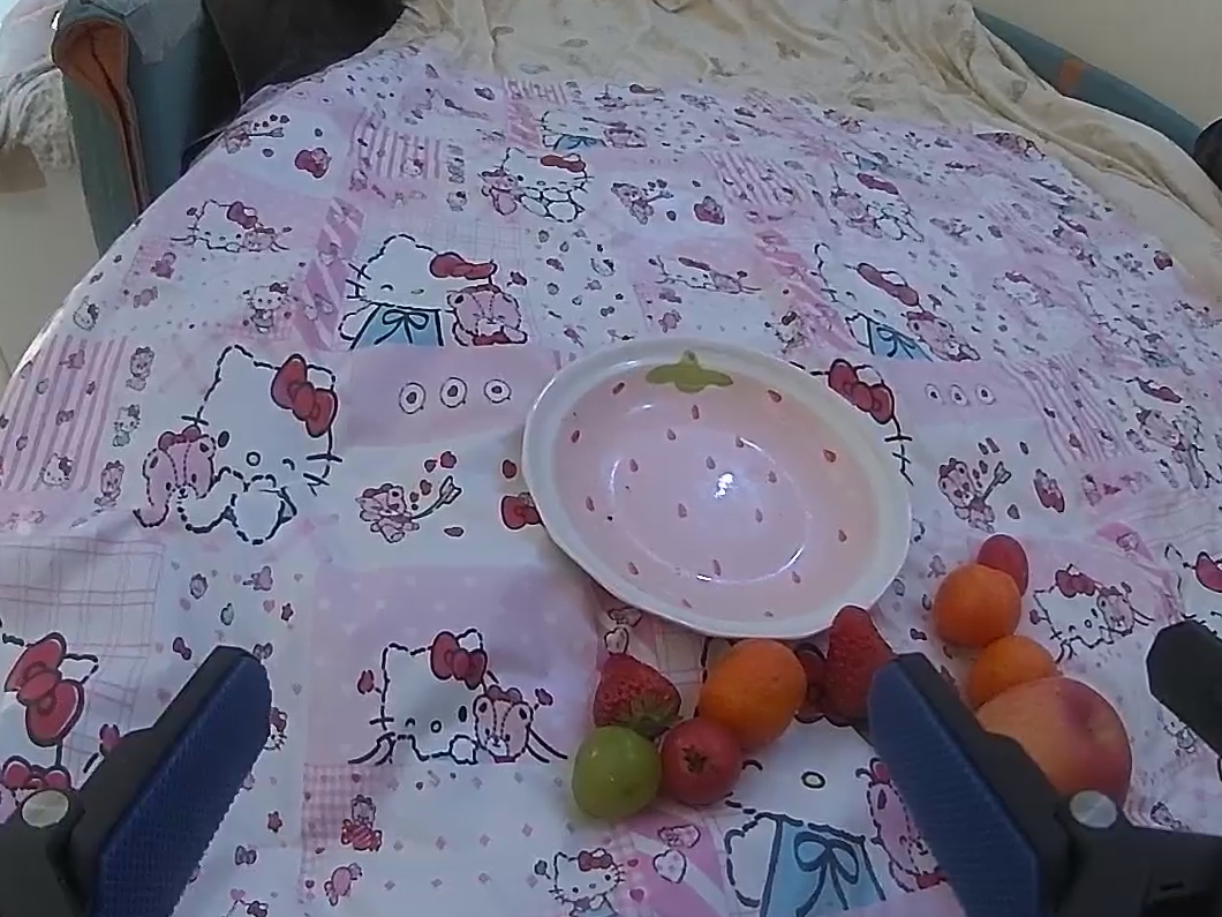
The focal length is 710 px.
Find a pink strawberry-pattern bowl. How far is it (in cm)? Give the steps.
Position in the image: (707, 480)
Endpoints: (530, 417), (902, 557)
Size in pixels = sqrt((902 - 530)^2 + (557 - 417)^2) = 397 px
Actual size ≈ 19.8 cm
Distance from the camera = focal length * actual size / size in pixels = 710 * 19.8 / 397 = 35.4 cm
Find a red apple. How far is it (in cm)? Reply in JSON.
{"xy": [700, 757], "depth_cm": 22.6}
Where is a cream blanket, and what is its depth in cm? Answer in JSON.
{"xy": [840, 22], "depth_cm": 119.9}
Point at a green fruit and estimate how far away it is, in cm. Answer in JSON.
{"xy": [617, 767], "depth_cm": 22.3}
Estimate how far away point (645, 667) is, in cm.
26.2
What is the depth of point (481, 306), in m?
0.41
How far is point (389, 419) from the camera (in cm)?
36.2
